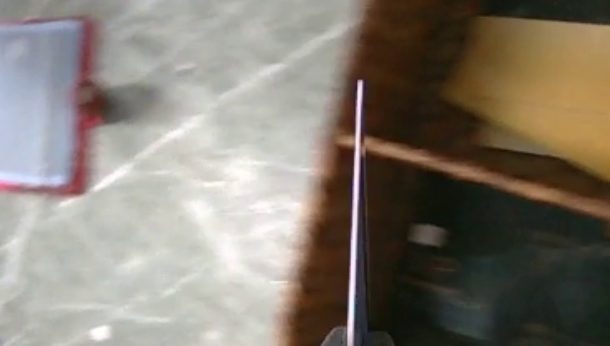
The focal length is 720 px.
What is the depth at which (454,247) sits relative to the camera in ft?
1.04

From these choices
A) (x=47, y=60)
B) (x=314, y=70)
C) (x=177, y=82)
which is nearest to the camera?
(x=314, y=70)

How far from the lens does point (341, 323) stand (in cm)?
29.9

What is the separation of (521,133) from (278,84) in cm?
13.1

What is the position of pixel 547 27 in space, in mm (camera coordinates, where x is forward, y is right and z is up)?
(303, 103, 61)

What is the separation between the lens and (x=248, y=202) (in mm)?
384

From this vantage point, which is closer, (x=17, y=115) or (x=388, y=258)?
(x=388, y=258)

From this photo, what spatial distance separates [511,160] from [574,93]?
38 millimetres

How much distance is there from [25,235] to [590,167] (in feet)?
1.13

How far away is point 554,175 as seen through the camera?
0.30 metres

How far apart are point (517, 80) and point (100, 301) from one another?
0.27m

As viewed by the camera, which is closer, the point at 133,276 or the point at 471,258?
the point at 471,258

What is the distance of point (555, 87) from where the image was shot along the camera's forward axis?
0.30 meters

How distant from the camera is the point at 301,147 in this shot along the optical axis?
36.9 centimetres

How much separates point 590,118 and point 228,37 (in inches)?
7.69

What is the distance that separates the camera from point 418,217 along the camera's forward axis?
0.33m

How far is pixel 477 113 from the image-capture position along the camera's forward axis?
317 millimetres

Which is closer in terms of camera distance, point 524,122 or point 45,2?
point 524,122

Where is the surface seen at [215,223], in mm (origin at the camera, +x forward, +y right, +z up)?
(394, -47, -28)

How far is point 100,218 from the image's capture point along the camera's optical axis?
0.44m

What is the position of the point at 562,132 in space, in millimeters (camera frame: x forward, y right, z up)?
(296, 108, 17)

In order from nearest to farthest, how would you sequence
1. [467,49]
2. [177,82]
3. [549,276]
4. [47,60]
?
[549,276]
[467,49]
[177,82]
[47,60]

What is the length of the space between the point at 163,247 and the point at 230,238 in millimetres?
46
